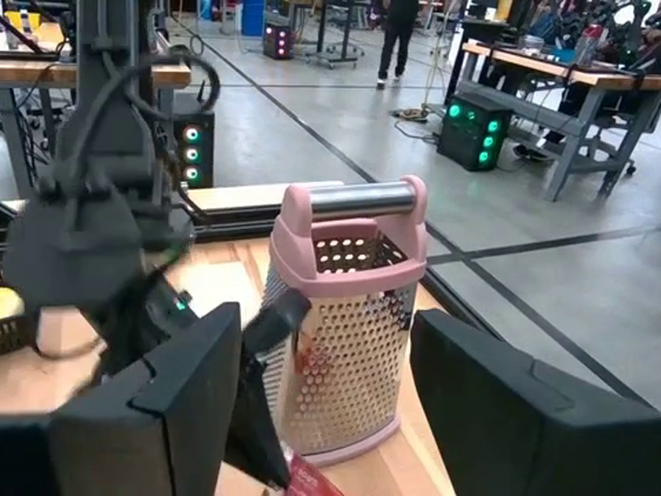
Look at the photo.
Operator: I'd like to know which is nearer the camera: pixel column 382, row 157 or pixel column 401, row 408.
Robot: pixel column 401, row 408
Operator: I'd like to know which is nearer the camera: pixel column 471, row 172 or pixel column 285, row 422.
Robot: pixel column 285, row 422
Operator: I'd like to know which is nearer the camera: pixel column 68, row 178 or pixel column 452, row 174.
Robot: pixel column 68, row 178
Operator: Report the depth value at pixel column 170, row 361. [inches] No need to be exact.
Robot: 3 inches
